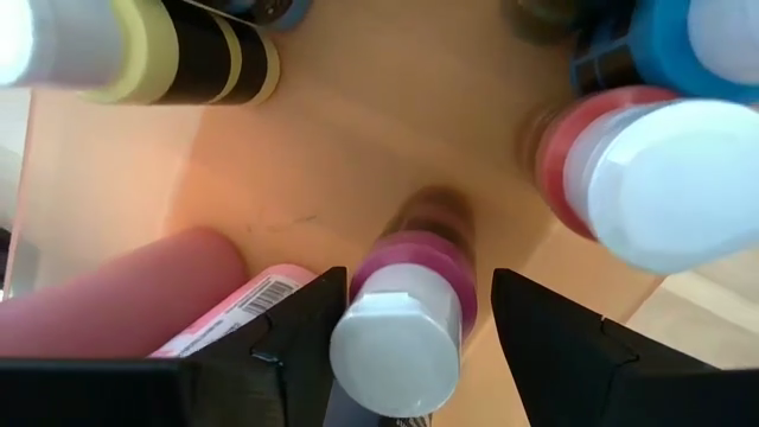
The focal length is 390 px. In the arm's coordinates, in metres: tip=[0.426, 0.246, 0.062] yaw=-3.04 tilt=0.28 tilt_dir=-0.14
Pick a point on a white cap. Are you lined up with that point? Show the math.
White cap: at (397, 338)
Going straight down, the gripper lands at: (418, 284)
Gap right in the picture ~ 0.003 m
Gap up in the picture ~ 0.007 m (measured parallel to the ground, though from here the point appears below the landing spot)
Picture right, in the arm's axes = (cos(yaw), sin(yaw)) = (cos(-3.04), sin(-3.04)) = (-0.995, -0.101)
Picture up, in the arm's axes = (-sin(yaw), cos(yaw)) = (0.101, -0.995)
Move = gap right * picture right + gap up * picture up = 0.003 * (-0.995, -0.101) + 0.007 * (0.101, -0.995) = (-0.002, -0.007) m
Target = tip + move = (0.426, 0.246) + (-0.002, -0.007) = (0.424, 0.239) m
Distance to move = sqrt((-0.002)**2 + (-0.007)**2) = 0.007 m
Lined up (within 0.02 m)? 0.007 < 0.02, so yes
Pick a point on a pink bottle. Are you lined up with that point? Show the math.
Pink bottle: at (132, 301)
Going straight down, the gripper lands at: (418, 284)
Gap right in the picture ~ -0.102 m
Gap up in the picture ~ -0.018 m
Picture right, in the arm's axes = (cos(yaw), sin(yaw)) = (cos(-3.04), sin(-3.04)) = (-0.995, -0.101)
Picture up, in the arm's axes = (-sin(yaw), cos(yaw)) = (0.101, -0.995)
Move = gap right * picture right + gap up * picture up = -0.102 * (-0.995, -0.101) + (-0.018) * (0.101, -0.995) = (0.100, 0.028) m
Target = tip + move = (0.426, 0.246) + (0.100, 0.028) = (0.526, 0.274) m
Distance to move = sqrt(0.100**2 + 0.028**2) = 0.104 m
Lined up (within 0.02 m)? 0.104 >= 0.02, so no
